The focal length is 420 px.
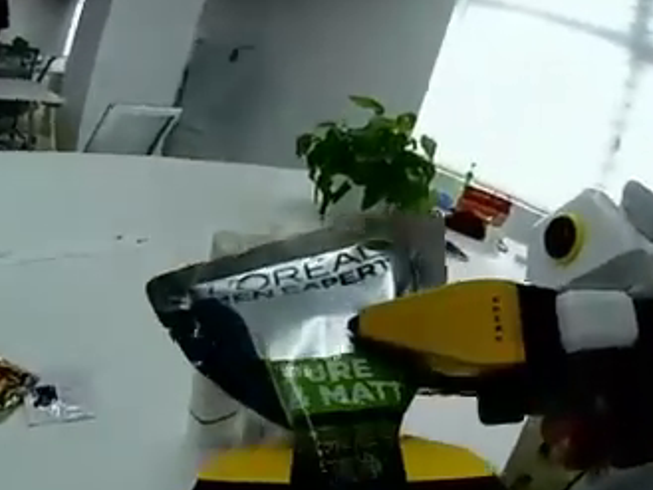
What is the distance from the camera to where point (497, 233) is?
1.535 m

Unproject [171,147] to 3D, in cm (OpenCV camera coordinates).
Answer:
(-149.3, -93.3, 377.8)

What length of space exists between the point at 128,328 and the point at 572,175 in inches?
93.78

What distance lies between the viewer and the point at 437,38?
2.432 m

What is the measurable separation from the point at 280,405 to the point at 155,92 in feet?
10.412

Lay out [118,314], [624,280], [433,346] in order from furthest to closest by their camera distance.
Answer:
1. [118,314]
2. [624,280]
3. [433,346]

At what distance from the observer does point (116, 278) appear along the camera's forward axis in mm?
510

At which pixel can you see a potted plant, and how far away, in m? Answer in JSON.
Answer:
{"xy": [370, 155], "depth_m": 0.998}

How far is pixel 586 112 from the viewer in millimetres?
2000

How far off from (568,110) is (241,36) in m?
2.651

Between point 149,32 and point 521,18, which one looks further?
point 149,32

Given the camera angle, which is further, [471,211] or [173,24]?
[173,24]

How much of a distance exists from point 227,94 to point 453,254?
2.829m

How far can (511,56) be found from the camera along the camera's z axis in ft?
7.286

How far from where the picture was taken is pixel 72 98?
2446 mm

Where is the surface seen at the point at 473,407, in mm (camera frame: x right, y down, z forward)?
(184, 205, 478)

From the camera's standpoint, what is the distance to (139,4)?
7.599 ft

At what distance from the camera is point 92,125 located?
2.474 metres
